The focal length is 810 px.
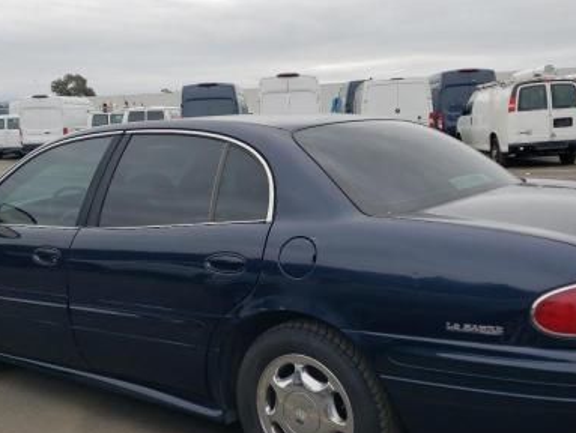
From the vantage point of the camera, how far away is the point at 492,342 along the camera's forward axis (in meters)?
2.79

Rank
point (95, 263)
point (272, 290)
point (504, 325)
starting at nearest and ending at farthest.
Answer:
point (504, 325) → point (272, 290) → point (95, 263)

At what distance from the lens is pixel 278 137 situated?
12.0 feet

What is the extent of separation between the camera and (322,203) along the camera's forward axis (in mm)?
3318

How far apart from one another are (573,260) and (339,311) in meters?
0.87

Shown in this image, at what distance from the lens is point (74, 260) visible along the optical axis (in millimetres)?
4014

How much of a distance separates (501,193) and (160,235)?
1.59 meters

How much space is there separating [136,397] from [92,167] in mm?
1222

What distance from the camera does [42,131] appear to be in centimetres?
2998

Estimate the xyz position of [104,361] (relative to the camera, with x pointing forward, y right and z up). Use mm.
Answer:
(4016, -920, -728)

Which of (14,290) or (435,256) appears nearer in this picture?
(435,256)

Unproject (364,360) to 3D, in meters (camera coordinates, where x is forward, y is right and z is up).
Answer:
(3.08, 0.29, -0.55)

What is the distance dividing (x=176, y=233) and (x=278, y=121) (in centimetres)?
76

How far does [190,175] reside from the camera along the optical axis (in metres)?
3.83

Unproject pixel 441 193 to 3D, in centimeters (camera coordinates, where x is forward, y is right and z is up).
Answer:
(363, 68, 10)

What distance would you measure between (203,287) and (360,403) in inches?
34.3

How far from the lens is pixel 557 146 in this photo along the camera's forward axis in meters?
18.5

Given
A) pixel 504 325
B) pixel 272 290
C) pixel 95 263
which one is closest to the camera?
pixel 504 325

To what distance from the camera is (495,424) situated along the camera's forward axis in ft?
9.26

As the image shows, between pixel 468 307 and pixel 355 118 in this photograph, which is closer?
pixel 468 307

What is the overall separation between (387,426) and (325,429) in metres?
0.27

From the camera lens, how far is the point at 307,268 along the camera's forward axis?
10.5 feet

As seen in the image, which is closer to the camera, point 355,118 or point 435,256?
point 435,256
